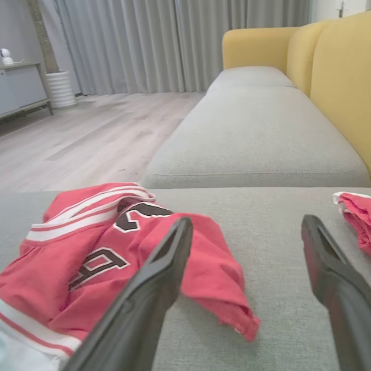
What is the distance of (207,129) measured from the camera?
0.81m

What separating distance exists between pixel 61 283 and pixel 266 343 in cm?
18.2

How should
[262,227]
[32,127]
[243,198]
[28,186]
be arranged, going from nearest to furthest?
[262,227], [243,198], [28,186], [32,127]

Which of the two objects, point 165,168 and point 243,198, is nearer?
point 243,198

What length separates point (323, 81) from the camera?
110.5cm

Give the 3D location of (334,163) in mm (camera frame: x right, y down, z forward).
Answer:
(342, -54, 576)

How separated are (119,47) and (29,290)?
12.951ft

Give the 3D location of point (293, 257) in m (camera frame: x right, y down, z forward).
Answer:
(0.119, 0.081, 0.280)

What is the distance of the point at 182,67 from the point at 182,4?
26.17 inches

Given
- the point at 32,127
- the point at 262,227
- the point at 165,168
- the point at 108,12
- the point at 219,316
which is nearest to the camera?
the point at 219,316

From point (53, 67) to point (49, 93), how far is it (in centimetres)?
37.1

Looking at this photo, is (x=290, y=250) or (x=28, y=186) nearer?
(x=290, y=250)

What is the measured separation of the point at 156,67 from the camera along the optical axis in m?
3.70

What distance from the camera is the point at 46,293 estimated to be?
0.25m

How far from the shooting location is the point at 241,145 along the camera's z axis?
2.239 feet

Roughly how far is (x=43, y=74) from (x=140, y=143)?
1.62 meters

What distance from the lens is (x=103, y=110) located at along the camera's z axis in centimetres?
306.5

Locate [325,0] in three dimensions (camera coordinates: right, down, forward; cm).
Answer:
(122.2, -165.9, 227.2)

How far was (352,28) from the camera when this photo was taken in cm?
80.0

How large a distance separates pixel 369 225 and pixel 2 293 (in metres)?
0.35

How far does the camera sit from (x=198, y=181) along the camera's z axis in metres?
0.63

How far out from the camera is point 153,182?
0.66 m
